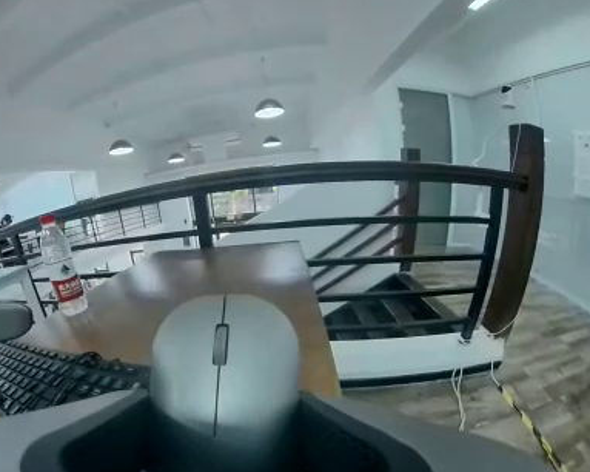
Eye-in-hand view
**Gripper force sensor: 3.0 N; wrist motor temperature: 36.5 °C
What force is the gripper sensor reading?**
The gripper force sensor reads 3.0 N.

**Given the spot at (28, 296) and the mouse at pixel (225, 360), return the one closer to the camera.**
The mouse at pixel (225, 360)

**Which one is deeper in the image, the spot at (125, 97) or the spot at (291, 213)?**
The spot at (125, 97)

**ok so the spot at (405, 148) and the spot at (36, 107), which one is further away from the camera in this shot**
The spot at (36, 107)

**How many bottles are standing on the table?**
One bottle

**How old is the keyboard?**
Can't tell from the photo

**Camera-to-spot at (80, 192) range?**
4.72 m

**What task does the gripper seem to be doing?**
It seems to be picking up or moving a computer mouse at a desk.

